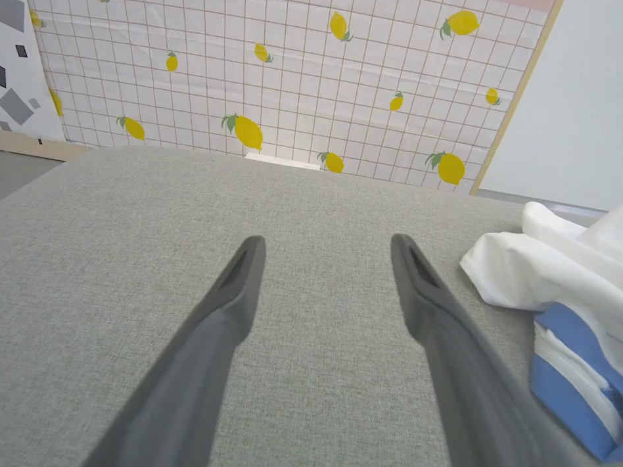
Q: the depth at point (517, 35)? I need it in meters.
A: 0.703 m.
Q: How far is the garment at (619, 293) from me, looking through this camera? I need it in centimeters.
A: 17.8 cm.
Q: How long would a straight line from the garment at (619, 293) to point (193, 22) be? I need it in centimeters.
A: 91.8 cm.
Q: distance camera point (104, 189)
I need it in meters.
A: 0.326 m.
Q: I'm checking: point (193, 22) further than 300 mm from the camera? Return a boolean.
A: True
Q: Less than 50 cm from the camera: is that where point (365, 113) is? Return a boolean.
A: False
